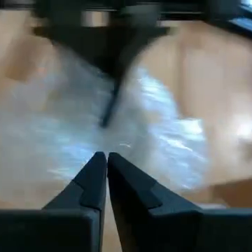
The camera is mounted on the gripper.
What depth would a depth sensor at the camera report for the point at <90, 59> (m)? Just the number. 0.12
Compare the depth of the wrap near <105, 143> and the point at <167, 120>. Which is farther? point at <167, 120>
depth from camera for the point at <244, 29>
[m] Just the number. 0.39
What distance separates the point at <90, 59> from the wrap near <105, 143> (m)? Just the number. 0.12
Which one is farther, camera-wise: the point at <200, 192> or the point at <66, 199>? point at <200, 192>
